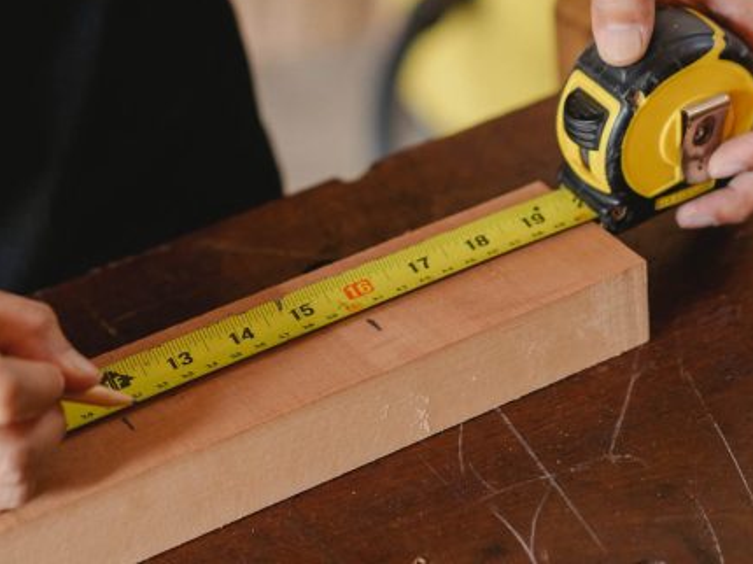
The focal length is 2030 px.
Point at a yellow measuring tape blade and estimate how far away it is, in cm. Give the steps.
Location: (330, 298)
Endpoints: (67, 408), (582, 204)
Span in the image = sqrt((582 - 67)^2 + (408 - 204)^2) = 554 px
Physical span: about 20.4 cm
Distance from the camera = focal length * physical span / span in the image = 2030 * 20.4 / 554 = 74.8 cm
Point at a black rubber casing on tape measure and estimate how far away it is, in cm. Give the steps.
Location: (633, 95)
Endpoints: (573, 190), (725, 30)
Span in the image = sqrt((725 - 573)^2 + (190 - 30)^2) = 221 px
Physical span: about 8.2 cm
Distance from the camera = focal length * physical span / span in the image = 2030 * 8.2 / 221 = 75.3 cm
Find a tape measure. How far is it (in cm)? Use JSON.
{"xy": [598, 177], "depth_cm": 76.5}
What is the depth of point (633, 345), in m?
0.759
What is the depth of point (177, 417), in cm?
70.8
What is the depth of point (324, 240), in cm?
82.1
